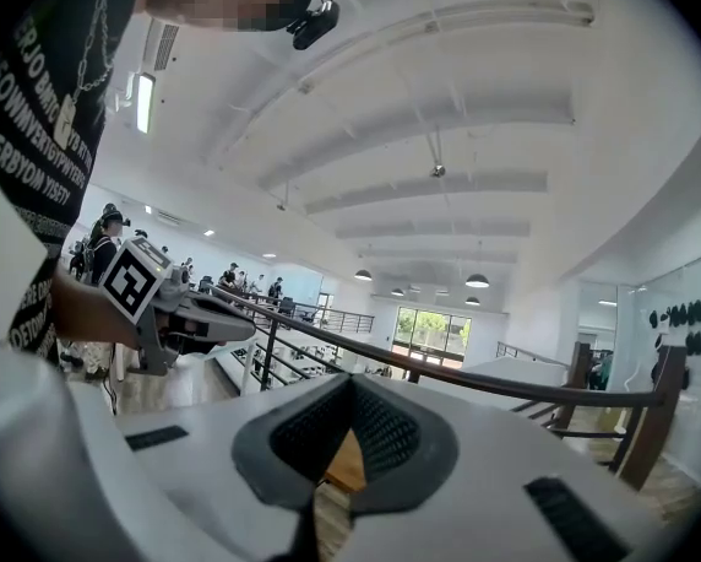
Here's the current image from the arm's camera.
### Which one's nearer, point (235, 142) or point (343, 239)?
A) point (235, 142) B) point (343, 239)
A

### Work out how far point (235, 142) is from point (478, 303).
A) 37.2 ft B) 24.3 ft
B

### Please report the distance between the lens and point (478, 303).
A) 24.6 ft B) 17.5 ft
B

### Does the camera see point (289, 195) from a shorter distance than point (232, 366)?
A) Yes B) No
B

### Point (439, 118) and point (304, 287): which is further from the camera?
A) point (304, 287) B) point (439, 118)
A

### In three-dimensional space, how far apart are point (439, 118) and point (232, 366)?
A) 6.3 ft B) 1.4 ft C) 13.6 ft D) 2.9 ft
C

